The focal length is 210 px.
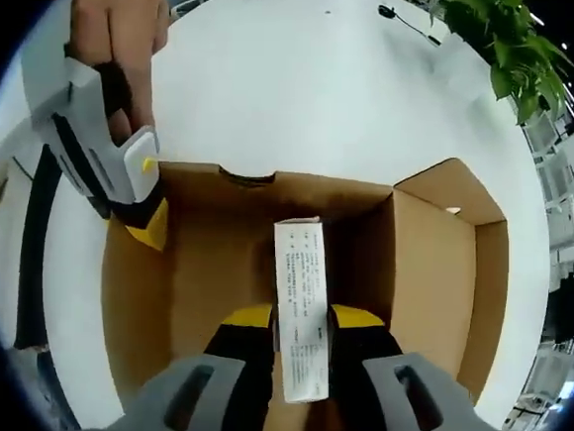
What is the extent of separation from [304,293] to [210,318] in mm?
111

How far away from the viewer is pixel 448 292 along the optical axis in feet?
0.37

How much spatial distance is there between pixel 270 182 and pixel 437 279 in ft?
0.41

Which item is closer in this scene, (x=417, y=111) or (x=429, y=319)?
(x=429, y=319)

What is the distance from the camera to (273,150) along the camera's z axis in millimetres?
203

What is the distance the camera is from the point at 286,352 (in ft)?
0.29

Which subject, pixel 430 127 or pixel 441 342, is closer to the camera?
pixel 441 342

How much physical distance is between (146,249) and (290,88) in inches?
9.26

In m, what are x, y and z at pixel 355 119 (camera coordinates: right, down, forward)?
(0.083, -0.117, 0.225)

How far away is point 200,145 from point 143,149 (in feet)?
0.43

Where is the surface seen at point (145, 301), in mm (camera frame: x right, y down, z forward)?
(-111, 67, 126)

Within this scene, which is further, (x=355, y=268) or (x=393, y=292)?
(x=355, y=268)

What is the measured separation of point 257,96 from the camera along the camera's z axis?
22.0cm

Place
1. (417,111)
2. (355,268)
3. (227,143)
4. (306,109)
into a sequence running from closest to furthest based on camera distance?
(355,268) < (227,143) < (306,109) < (417,111)

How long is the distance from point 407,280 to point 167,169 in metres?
0.14

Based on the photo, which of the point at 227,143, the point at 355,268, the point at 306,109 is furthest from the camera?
the point at 306,109

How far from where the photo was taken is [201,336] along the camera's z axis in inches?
5.90

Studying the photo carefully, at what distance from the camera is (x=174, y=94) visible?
212 millimetres

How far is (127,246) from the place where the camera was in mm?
108

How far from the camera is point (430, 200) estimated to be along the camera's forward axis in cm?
11.3

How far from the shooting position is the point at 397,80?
0.26 meters

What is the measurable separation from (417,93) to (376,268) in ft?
1.09

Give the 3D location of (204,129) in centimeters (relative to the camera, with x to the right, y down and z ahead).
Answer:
(-9.1, -9.4, 20.2)
